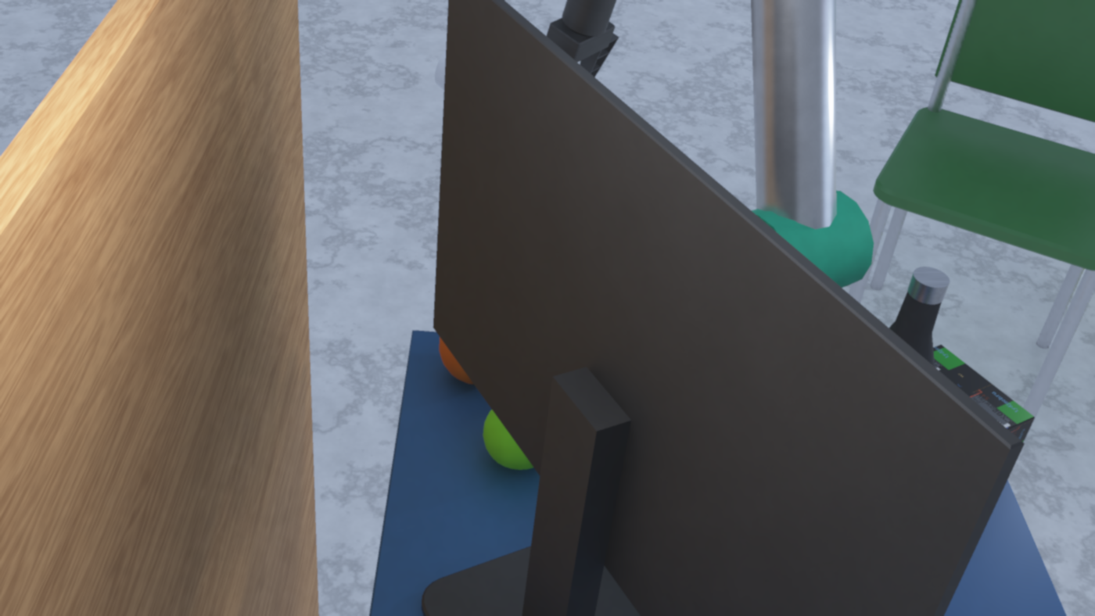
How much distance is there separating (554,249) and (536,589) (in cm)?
26.0

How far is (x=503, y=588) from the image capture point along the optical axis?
37.31 inches

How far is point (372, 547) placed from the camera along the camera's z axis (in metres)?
1.957

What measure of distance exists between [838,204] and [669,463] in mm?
458

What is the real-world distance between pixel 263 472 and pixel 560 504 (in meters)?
0.356

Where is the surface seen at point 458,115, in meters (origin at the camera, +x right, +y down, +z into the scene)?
(-0.064, -0.140, 0.849)

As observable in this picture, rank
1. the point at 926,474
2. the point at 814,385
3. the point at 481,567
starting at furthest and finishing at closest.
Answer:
1. the point at 481,567
2. the point at 814,385
3. the point at 926,474

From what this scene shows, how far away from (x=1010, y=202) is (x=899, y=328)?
4.298 feet

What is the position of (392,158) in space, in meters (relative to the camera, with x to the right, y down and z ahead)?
(-0.394, -0.380, 2.975)

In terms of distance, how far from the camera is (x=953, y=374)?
3.646 ft

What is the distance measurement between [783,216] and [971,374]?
254mm

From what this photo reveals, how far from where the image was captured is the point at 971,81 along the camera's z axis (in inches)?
93.65

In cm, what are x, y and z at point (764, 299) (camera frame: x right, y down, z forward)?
(10.7, -0.4, 57.6)

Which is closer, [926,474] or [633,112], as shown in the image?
[926,474]

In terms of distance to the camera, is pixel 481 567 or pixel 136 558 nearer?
pixel 136 558

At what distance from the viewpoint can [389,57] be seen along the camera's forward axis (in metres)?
3.434

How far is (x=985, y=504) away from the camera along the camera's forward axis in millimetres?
477

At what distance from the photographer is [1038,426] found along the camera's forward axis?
2373mm

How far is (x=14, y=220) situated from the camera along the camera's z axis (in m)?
0.444

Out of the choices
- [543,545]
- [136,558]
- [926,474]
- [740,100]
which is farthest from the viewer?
[740,100]

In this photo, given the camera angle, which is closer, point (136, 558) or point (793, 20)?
point (136, 558)

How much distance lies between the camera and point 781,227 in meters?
1.027

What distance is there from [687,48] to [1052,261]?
1337 millimetres
